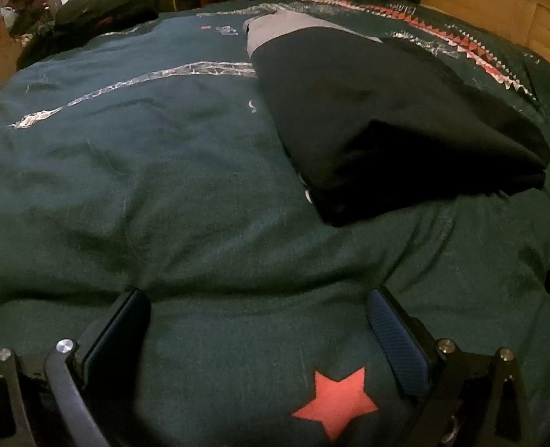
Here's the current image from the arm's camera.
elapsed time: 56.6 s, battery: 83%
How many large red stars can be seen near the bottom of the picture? There is one large red star.
What's the 3D distance the point at x=345, y=108 to the spot at x=382, y=123? 29 mm
distance from camera to the green bedspread at x=132, y=190? 111 mm
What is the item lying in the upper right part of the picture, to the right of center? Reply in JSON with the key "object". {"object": "folded black cloth item with a grey end"}
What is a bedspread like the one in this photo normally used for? It is used to cover a bed and help keep a sleeper warm.
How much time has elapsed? 56.6 s
